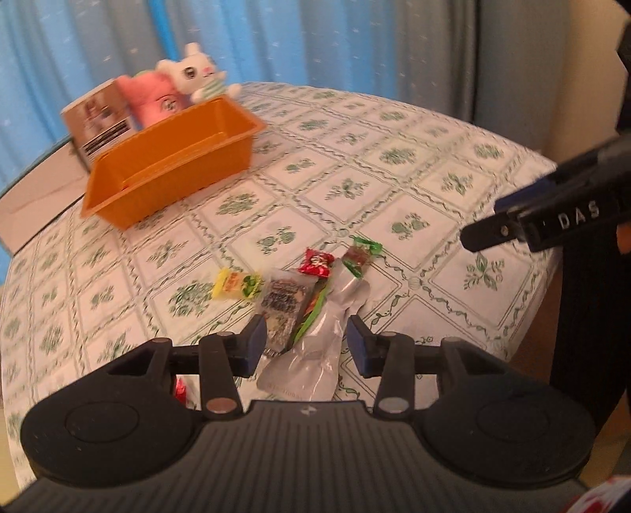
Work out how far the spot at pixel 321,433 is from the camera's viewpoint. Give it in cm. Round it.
5
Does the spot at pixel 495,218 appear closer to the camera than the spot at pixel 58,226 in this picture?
Yes
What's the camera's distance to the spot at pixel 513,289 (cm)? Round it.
21
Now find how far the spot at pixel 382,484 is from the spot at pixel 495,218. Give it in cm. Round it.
17
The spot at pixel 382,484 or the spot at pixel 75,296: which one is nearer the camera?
spot at pixel 382,484
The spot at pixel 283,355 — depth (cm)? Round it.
20
